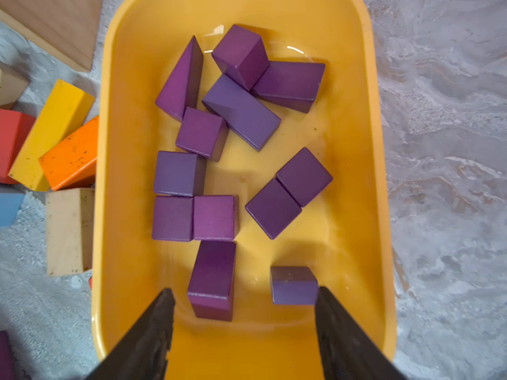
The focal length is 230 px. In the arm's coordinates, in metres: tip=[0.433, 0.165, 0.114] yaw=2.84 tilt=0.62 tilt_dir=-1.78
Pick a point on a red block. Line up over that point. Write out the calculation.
Red block: at (9, 126)
Going straight down, the gripper lands at: (249, 255)
Error right in the image ≈ -0.212 m
Error up in the image ≈ 0.099 m
Image right, in the arm's axes = (cos(yaw), sin(yaw)) = (cos(2.84), sin(2.84)) = (-0.955, 0.297)
Image up, in the arm's axes = (-sin(yaw), cos(yaw)) = (-0.297, -0.955)
Move = error right * image right + error up * image up = -0.212 * (-0.955, 0.297) + 0.099 * (-0.297, -0.955) = (0.173, -0.158) m
New position = tip + move = (0.433, 0.165) + (0.173, -0.158) = (0.606, 0.007) m
Length of the move = sqrt(0.173^2 + (-0.158)^2) = 0.234 m
Lined up before the move (within 0.02 m)? 0.234 >= 0.02, so no
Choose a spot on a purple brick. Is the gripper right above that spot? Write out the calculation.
Purple brick: at (211, 280)
Going straight down, the gripper lands at: (249, 255)
Error right in the image ≈ -0.027 m
Error up in the image ≈ -0.011 m
Image right, in the arm's axes = (cos(yaw), sin(yaw)) = (cos(2.84), sin(2.84)) = (-0.955, 0.297)
Image up, in the arm's axes = (-sin(yaw), cos(yaw)) = (-0.297, -0.955)
Move = error right * image right + error up * image up = -0.027 * (-0.955, 0.297) + (-0.011) * (-0.297, -0.955) = (0.029, 0.002) m
New position = tip + move = (0.433, 0.165) + (0.029, 0.002) = (0.462, 0.167) m
Length of the move = sqrt(0.029^2 + 0.002^2) = 0.029 m
Lined up (within 0.02 m)? 0.029 >= 0.02, so no
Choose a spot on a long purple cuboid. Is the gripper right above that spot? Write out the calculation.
Long purple cuboid: at (227, 100)
Going straight down, the gripper lands at: (249, 255)
Error right in the image ≈ -0.018 m
Error up in the image ≈ 0.115 m
Image right, in the arm's axes = (cos(yaw), sin(yaw)) = (cos(2.84), sin(2.84)) = (-0.955, 0.297)
Image up, in the arm's axes = (-sin(yaw), cos(yaw)) = (-0.297, -0.955)
Move = error right * image right + error up * image up = -0.018 * (-0.955, 0.297) + 0.115 * (-0.297, -0.955) = (-0.017, -0.115) m
New position = tip + move = (0.433, 0.165) + (-0.017, -0.115) = (0.416, 0.050) m
Length of the move = sqrt((-0.017)^2 + (-0.115)^2) = 0.116 m
Lined up (within 0.02 m)? 0.116 >= 0.02, so no
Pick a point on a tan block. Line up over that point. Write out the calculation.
Tan block: at (69, 205)
Going straight down, the gripper lands at: (249, 255)
Error right in the image ≈ -0.137 m
Error up in the image ≈ 0.036 m
Image right, in the arm's axes = (cos(yaw), sin(yaw)) = (cos(2.84), sin(2.84)) = (-0.955, 0.297)
Image up, in the arm's axes = (-sin(yaw), cos(yaw)) = (-0.297, -0.955)
Move = error right * image right + error up * image up = -0.137 * (-0.955, 0.297) + 0.036 * (-0.297, -0.955) = (0.120, -0.075) m
New position = tip + move = (0.433, 0.165) + (0.120, -0.075) = (0.553, 0.090) m
Length of the move = sqrt(0.120^2 + (-0.075)^2) = 0.142 m
Lined up before the move (within 0.02 m)? 0.142 >= 0.02, so no
